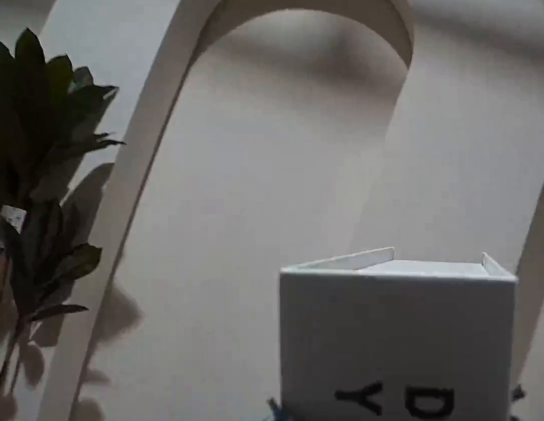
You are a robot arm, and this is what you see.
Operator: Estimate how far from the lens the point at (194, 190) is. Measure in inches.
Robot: 71.3 in
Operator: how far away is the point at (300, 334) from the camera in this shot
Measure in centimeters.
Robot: 10.9 cm
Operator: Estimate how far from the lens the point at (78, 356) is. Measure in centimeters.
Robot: 175.2 cm
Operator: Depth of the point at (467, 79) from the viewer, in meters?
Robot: 1.435 m
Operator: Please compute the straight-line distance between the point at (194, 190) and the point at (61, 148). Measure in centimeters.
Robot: 44.1 cm
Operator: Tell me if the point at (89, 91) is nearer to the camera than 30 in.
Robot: No
